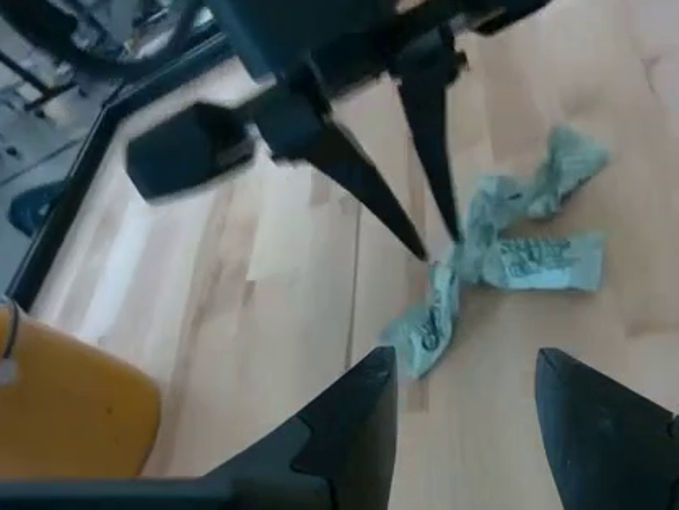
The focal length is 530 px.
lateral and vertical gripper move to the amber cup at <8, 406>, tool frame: left by 7.9 in; down by 3.2 in
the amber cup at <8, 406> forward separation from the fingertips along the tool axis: 4.3 in
